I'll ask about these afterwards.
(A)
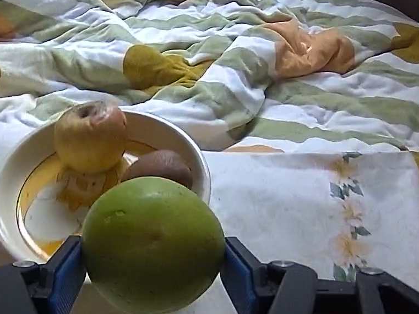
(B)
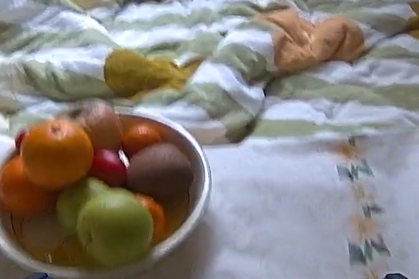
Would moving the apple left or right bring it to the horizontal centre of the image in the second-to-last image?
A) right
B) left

A)

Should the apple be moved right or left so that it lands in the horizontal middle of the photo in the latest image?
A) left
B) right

B)

